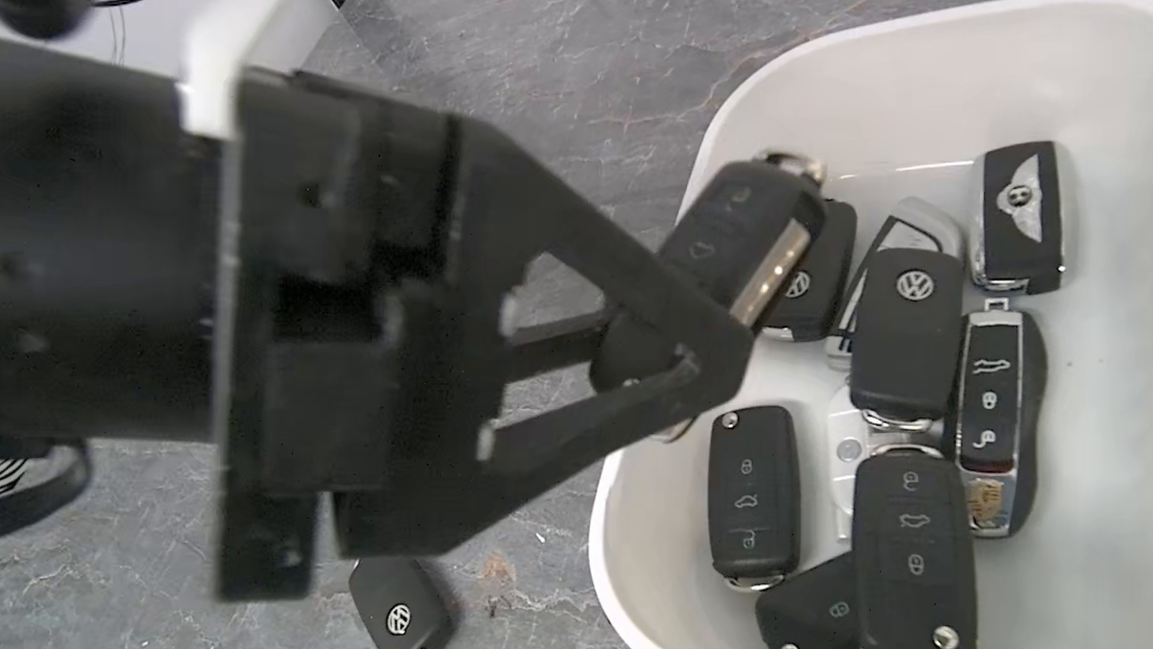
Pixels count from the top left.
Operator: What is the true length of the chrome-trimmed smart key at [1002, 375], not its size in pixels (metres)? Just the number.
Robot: 0.082
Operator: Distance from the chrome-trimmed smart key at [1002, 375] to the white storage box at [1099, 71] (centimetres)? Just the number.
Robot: 10.8
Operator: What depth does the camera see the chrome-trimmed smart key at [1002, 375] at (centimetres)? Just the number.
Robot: 24.1
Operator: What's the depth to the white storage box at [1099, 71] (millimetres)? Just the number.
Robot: 248
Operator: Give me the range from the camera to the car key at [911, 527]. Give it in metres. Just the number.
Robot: 0.222
